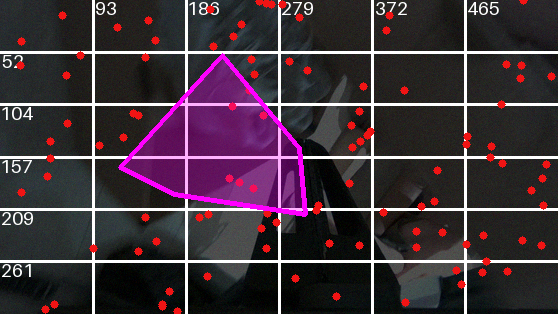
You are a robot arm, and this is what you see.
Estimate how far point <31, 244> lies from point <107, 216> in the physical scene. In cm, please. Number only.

8.6

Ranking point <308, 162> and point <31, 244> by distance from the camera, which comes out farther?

point <31, 244>

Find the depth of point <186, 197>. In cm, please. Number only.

32.0

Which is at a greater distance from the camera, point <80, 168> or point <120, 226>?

point <120, 226>

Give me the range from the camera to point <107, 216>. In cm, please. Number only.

38.5

